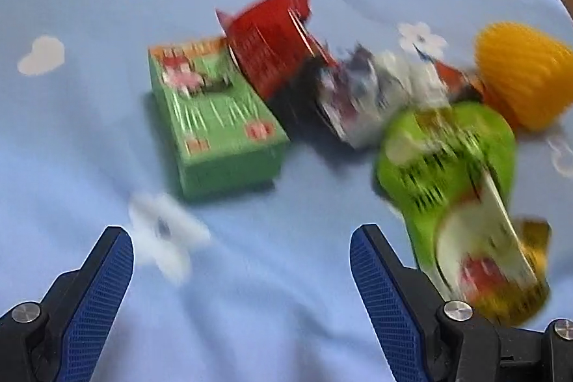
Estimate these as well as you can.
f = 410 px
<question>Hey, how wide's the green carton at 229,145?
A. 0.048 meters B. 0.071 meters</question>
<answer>A</answer>
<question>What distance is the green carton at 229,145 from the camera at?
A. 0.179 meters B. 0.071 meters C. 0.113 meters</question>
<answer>A</answer>
